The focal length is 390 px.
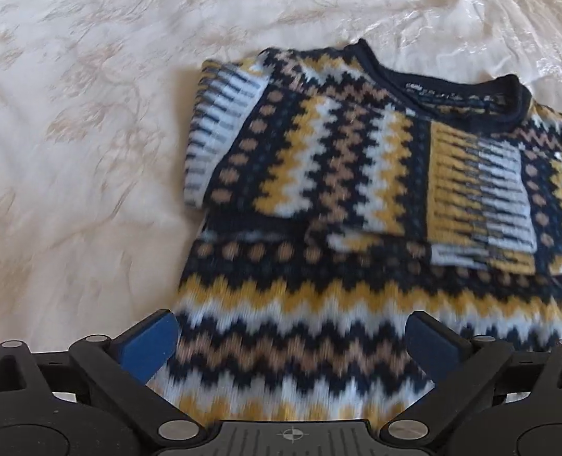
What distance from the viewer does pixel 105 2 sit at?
40.4 centimetres

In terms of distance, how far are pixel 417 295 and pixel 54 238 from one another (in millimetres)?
243

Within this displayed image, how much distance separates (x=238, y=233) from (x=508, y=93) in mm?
315

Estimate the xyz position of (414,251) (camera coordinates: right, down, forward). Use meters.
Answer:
(0.085, 0.015, 0.238)

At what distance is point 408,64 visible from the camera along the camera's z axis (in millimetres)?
358

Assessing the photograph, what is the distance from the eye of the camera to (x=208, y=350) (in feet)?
0.644

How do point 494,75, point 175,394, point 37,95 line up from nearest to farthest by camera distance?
1. point 175,394
2. point 37,95
3. point 494,75

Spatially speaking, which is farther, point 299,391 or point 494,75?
point 494,75

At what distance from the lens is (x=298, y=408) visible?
0.590ft

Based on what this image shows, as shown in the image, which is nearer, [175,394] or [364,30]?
[175,394]

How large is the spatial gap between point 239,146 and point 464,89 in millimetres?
236

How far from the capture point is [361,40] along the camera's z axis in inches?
13.99

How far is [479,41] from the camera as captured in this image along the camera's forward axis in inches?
15.51

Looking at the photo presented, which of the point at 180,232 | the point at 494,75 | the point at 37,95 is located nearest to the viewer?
the point at 180,232

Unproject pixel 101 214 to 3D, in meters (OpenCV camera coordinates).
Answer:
(-0.126, -0.009, 0.253)

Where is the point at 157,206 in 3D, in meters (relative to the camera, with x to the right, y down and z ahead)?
(-0.086, -0.015, 0.259)

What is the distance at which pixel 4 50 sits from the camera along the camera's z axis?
0.344 metres

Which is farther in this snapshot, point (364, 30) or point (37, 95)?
point (364, 30)

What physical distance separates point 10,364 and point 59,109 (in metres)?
0.292

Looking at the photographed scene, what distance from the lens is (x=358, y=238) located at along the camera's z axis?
0.797 ft

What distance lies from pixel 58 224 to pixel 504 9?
653 mm

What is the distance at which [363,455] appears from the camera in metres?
0.055

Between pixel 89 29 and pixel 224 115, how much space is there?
24.2 cm
